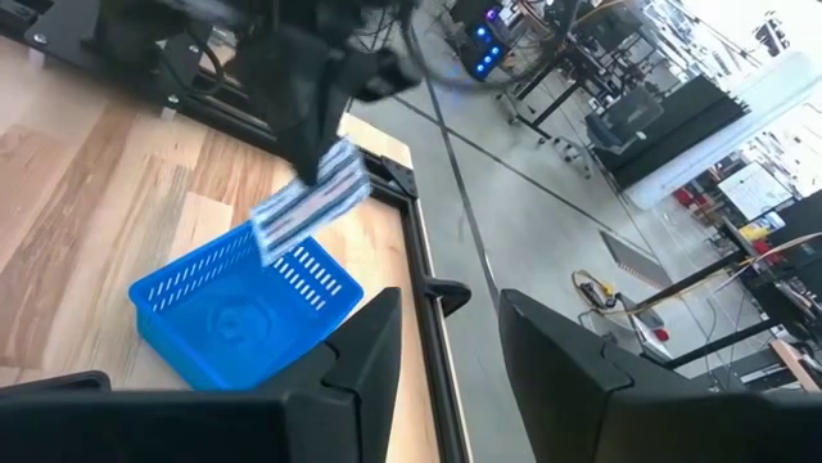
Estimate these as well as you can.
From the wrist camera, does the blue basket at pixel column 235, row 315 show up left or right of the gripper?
left
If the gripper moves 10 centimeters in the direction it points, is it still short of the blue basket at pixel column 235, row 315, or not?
Yes
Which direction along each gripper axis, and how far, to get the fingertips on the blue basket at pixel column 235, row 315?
16.0 centimeters left / 13.3 centimeters down / 20.7 centimeters forward
